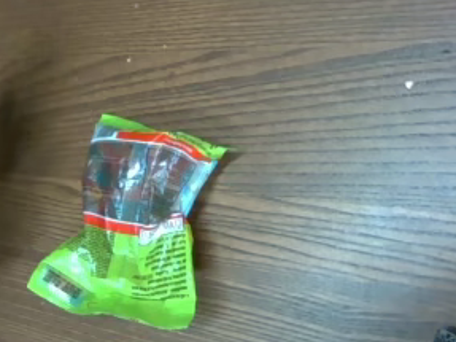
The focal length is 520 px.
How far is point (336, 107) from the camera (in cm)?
39.1
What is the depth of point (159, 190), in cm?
40.8
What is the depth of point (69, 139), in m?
0.500
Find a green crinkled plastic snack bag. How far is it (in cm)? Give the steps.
Location: (118, 272)
Opposite edges: (107, 314), (153, 129)
Span in pixels = sqrt((153 - 107)^2 + (314 - 129)^2) = 191 px
Real span: about 15.1 cm
Depth = focal length * real span / span in pixels = 520 * 15.1 / 191 = 41.1 cm
